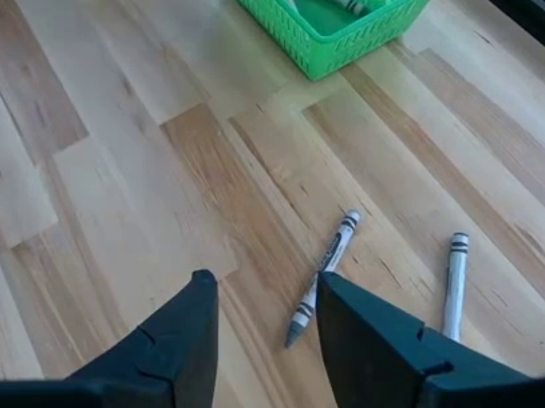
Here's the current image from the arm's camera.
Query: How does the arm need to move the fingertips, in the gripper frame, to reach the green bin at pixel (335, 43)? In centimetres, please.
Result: To bring the fingertips to the green bin, the gripper must move 5.3cm to the right, 6.1cm up and 19.1cm forward.
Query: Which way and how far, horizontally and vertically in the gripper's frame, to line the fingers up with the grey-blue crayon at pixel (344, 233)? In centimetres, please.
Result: The in-plane displacement from the gripper axis to the grey-blue crayon at pixel (344, 233) amounts to 5.7cm to the right and 4.7cm down.
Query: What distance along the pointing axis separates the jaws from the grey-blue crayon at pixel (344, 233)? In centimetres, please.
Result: The approach depth from the fingertips to the grey-blue crayon at pixel (344, 233) is about 14.7cm.
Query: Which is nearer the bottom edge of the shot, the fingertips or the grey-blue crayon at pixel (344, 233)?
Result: The fingertips are nearer the bottom of the shot than the grey-blue crayon at pixel (344, 233).
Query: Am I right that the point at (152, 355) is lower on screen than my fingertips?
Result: Yes.
